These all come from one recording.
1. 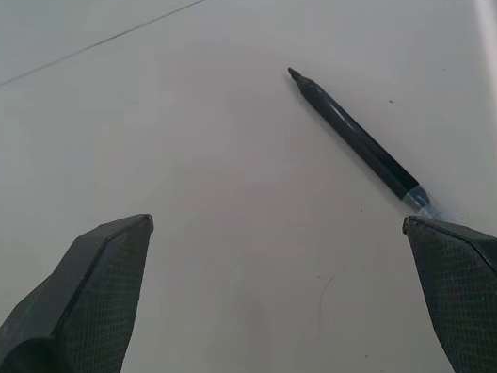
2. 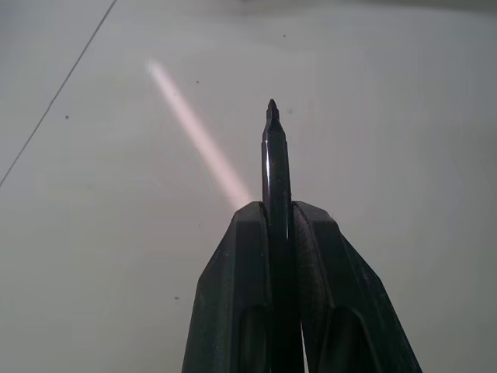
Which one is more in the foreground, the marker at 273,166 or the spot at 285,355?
The spot at 285,355
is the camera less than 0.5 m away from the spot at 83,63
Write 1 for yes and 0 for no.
1
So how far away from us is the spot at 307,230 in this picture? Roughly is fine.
0.07 m
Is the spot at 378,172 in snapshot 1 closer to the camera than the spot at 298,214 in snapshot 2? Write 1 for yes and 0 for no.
0
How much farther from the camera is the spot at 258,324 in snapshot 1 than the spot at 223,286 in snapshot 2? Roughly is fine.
0.06 m
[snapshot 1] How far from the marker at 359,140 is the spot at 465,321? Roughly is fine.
0.13 m
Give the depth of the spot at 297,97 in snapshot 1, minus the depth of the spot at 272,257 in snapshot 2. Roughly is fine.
0.14 m
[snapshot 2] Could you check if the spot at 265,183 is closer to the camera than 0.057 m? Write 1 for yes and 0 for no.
0
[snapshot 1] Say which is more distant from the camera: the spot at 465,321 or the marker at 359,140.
The marker at 359,140
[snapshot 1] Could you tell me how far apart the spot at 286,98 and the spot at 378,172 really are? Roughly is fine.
0.07 m
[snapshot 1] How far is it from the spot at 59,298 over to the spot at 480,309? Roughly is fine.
0.08 m
